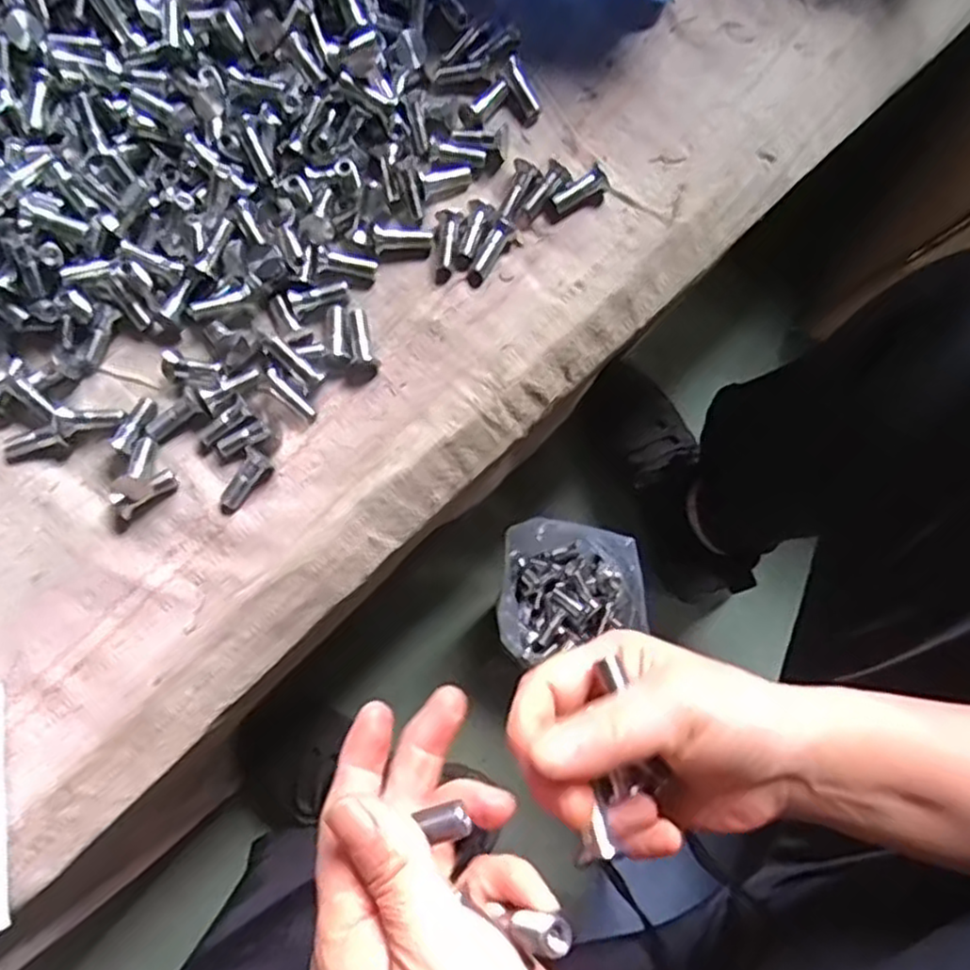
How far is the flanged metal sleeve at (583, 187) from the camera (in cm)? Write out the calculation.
Opposite edges: (553, 211), (606, 174)
Real span: about 3.9 cm
Span in the image = sqrt((606 - 553)^2 + (211 - 174)^2) = 65 px
Focal length: about 730 px
Distance from the camera = focal length * real span / span in the image = 730 * 3.9 / 65 = 43.8 cm
